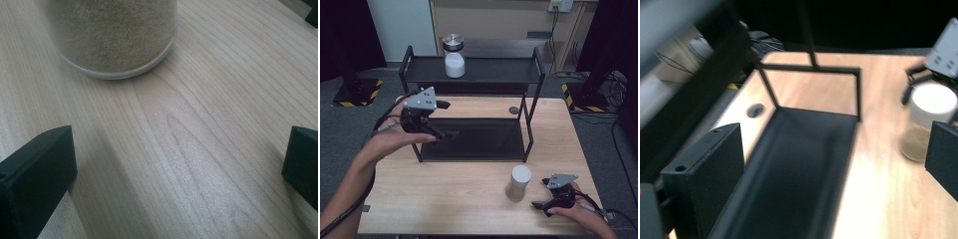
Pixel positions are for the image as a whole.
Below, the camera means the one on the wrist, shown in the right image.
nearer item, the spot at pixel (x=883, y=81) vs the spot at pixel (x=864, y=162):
the spot at pixel (x=864, y=162)
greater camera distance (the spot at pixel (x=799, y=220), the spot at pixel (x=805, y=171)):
the spot at pixel (x=805, y=171)
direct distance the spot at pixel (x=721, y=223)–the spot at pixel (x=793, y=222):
130 millimeters
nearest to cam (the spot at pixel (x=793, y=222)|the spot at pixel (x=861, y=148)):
the spot at pixel (x=793, y=222)
